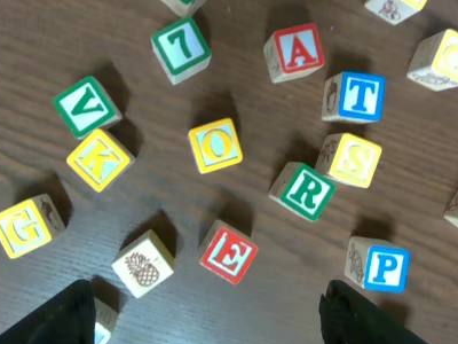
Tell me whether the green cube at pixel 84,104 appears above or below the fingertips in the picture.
Above.
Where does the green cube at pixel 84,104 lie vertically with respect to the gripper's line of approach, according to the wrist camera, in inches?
0.2 in up.
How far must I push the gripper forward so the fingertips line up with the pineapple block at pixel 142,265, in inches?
~4.7 in.
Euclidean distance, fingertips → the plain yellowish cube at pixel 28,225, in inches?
~7.0 in.
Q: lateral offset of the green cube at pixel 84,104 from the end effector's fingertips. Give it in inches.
3.0 in left.
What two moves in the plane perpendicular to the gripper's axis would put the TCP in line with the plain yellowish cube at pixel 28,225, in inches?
4.4 in left, then 2.5 in down.
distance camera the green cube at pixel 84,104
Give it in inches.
~9.2 in.
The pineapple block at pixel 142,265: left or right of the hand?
Left.
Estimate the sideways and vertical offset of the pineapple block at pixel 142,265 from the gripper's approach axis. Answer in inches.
1.6 in left, then 3.5 in down.
